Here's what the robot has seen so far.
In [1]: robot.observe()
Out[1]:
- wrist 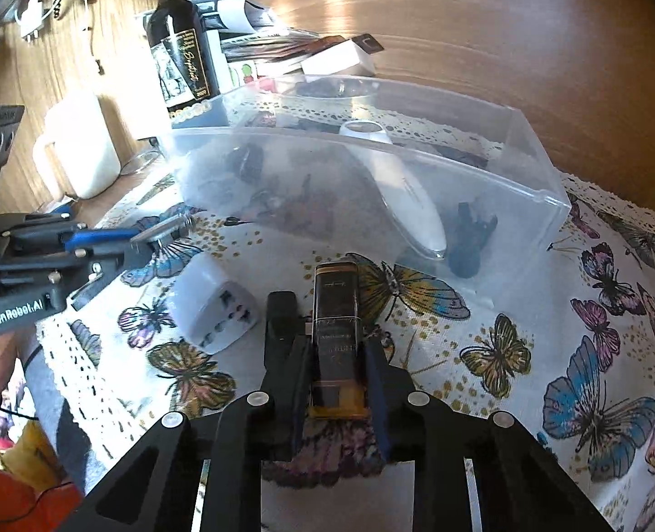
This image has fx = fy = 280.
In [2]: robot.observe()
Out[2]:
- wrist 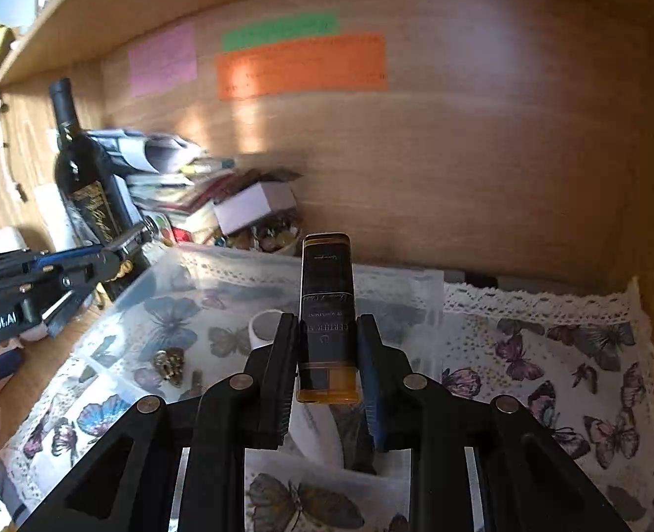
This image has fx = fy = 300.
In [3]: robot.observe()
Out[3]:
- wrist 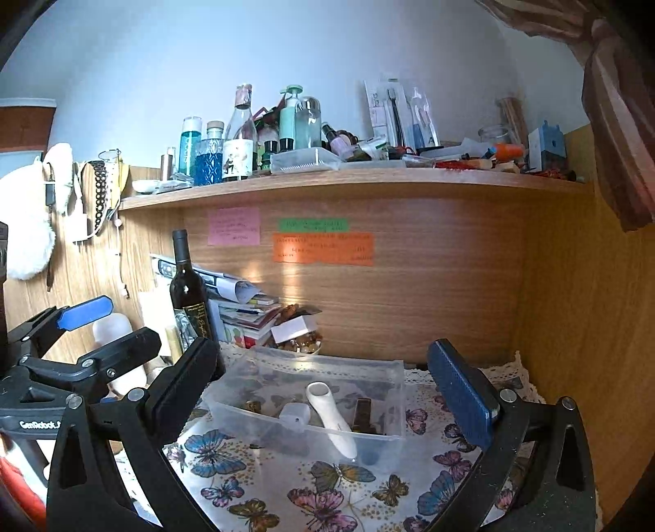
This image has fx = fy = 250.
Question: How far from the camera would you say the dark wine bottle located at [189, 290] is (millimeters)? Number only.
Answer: 387

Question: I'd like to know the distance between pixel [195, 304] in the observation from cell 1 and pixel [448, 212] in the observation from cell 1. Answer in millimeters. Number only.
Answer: 118

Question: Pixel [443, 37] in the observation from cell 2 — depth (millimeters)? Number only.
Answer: 216

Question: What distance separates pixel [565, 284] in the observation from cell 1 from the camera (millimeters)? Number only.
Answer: 140

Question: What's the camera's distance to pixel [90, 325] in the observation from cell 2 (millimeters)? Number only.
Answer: 305

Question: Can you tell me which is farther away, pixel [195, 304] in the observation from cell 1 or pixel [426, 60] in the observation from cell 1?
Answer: pixel [426, 60] in the observation from cell 1

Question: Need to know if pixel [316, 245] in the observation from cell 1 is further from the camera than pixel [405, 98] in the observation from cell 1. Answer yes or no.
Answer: No

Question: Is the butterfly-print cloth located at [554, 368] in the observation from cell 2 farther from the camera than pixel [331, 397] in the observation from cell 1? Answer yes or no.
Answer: Yes

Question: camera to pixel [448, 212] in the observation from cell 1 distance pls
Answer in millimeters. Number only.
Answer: 117

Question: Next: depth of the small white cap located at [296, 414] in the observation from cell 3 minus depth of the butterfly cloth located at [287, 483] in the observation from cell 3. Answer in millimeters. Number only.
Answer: 87

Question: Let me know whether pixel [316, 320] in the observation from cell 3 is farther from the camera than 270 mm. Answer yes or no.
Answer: Yes

